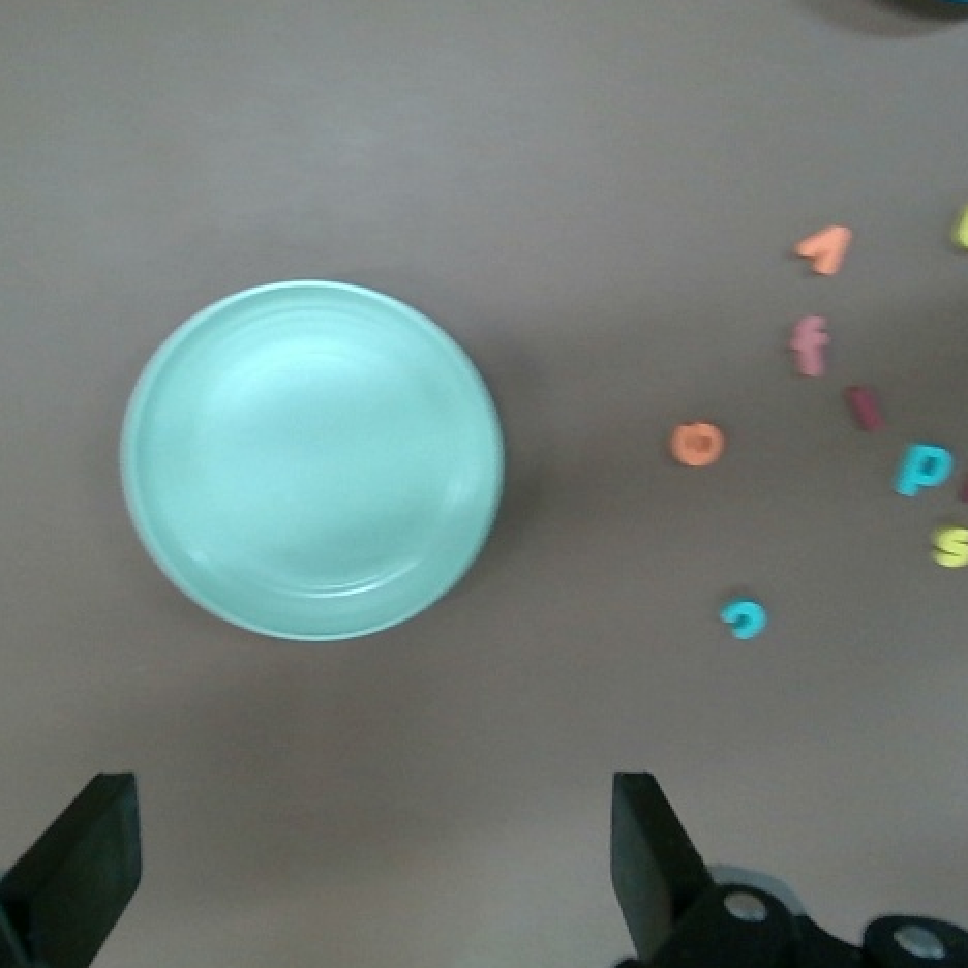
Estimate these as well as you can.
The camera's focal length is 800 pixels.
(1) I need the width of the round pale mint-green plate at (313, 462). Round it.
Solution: Somewhere near 20 centimeters.
